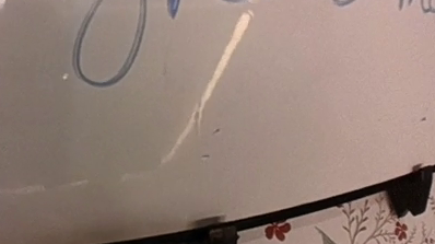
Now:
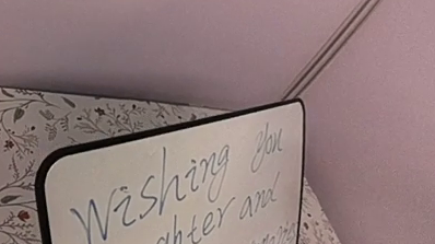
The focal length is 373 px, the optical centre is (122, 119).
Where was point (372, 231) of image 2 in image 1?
out of view
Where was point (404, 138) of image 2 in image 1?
out of view
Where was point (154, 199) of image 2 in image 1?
out of view
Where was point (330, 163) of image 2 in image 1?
out of view
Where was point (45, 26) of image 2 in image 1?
out of view
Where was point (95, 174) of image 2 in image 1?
out of view
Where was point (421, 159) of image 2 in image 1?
out of view
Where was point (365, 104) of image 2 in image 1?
out of view
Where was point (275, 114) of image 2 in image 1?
out of view
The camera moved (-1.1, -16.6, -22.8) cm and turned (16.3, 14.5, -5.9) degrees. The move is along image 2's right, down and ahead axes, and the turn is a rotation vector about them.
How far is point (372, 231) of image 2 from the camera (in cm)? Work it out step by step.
Same point in image 1: out of view, so can't triangulate
Depth ≈ 68.3 cm
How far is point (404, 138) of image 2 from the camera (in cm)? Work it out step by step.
Same point in image 1: out of view, so can't triangulate
Depth ≈ 64.0 cm
